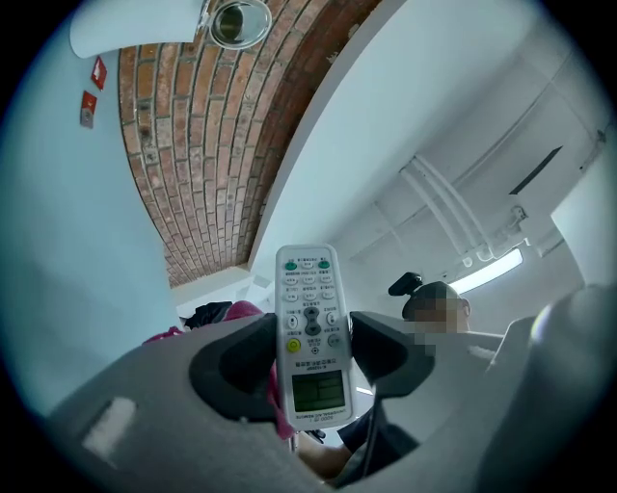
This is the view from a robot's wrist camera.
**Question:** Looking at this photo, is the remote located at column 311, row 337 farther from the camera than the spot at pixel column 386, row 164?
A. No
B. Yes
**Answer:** A.

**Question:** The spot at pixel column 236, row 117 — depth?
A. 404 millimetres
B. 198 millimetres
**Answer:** A.

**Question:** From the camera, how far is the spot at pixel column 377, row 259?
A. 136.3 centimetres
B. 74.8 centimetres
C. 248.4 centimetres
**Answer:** C.

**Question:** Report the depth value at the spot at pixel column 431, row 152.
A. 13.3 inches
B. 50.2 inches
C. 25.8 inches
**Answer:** B.

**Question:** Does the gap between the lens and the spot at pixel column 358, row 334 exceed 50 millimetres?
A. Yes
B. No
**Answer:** A.

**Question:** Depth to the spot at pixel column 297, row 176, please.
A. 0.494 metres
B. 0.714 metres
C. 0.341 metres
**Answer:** B.

